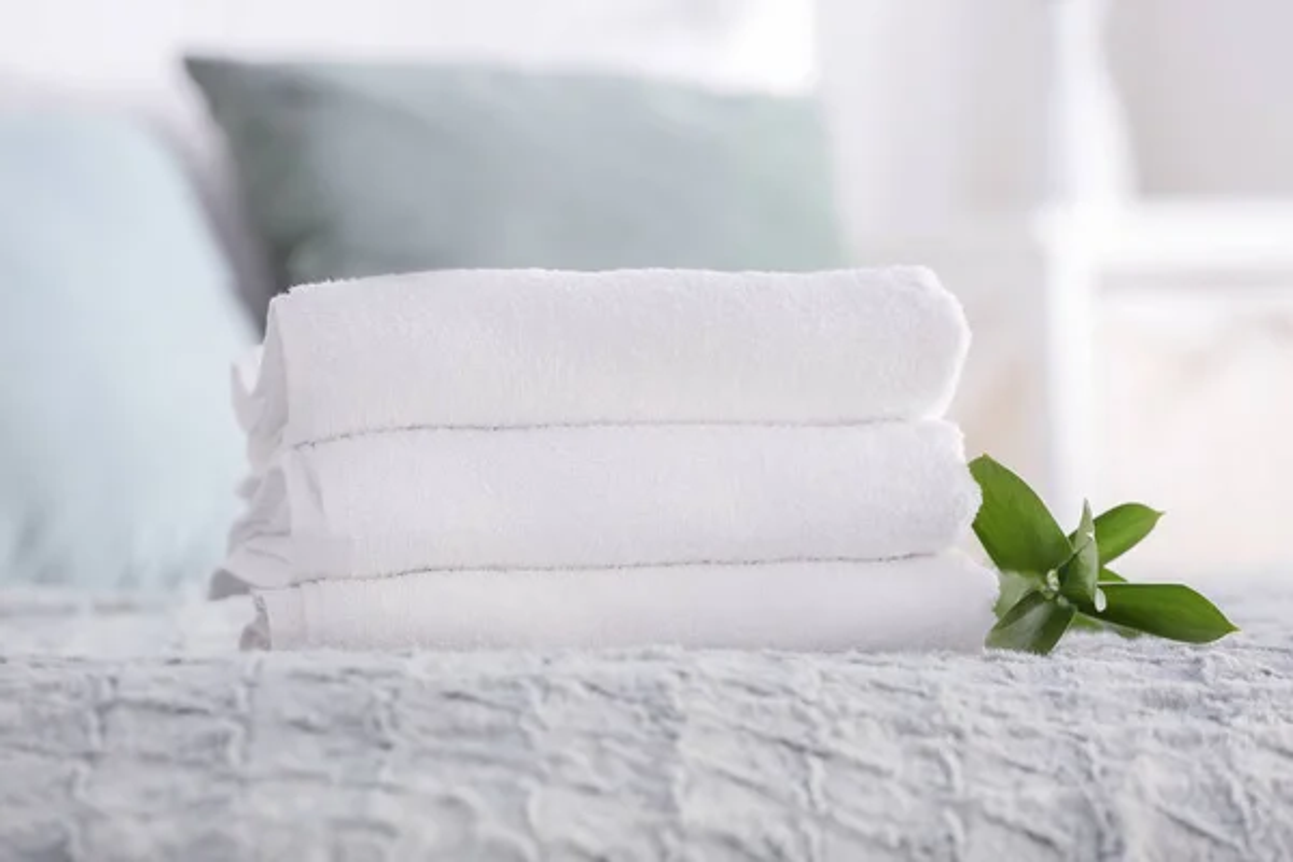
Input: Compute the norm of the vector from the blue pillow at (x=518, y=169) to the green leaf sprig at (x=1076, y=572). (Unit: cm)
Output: 99
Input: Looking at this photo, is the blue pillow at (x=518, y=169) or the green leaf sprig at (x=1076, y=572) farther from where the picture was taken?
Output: blue pillow
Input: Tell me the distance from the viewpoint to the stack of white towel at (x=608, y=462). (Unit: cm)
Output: 133
